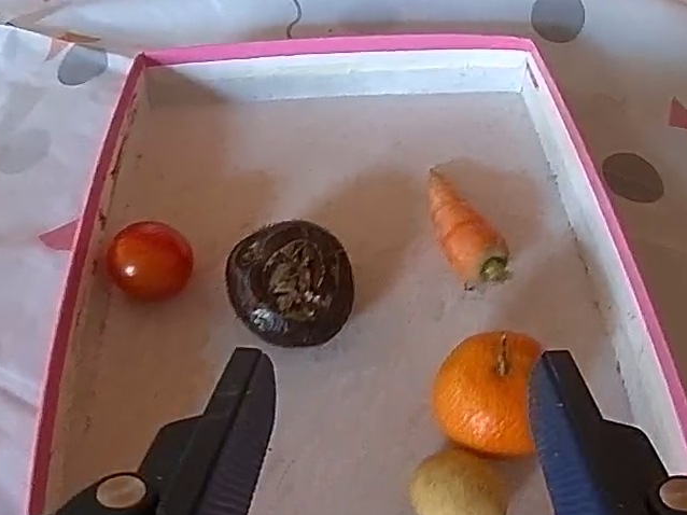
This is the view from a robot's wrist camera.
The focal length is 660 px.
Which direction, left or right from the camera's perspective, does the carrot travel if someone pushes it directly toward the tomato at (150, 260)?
left
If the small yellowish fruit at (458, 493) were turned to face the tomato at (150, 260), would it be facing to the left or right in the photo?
left
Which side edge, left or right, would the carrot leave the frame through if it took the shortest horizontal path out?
right
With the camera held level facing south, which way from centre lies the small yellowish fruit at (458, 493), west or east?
west
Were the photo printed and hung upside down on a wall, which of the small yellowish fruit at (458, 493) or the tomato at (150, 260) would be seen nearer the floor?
the tomato
